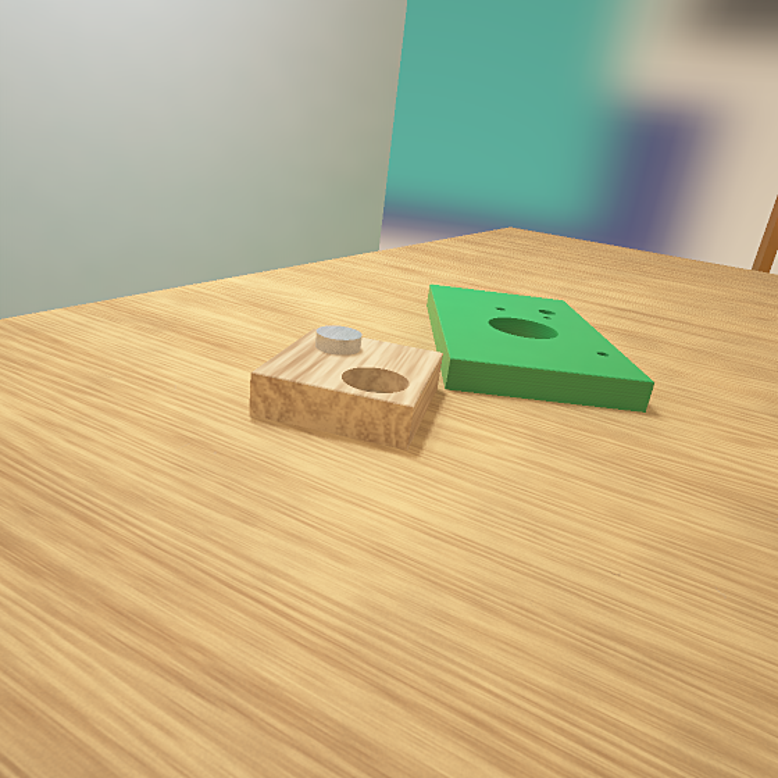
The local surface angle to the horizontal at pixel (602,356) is 0 deg.
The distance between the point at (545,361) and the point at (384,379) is 103 mm.
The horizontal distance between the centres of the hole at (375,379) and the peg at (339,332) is 45 mm.
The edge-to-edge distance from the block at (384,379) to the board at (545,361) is 4 mm.
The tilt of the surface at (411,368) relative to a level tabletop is 0 deg.
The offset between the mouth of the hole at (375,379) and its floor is 12 mm.
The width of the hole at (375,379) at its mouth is 31 mm.
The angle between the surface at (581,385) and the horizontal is 90 deg.
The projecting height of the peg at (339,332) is 8 mm.
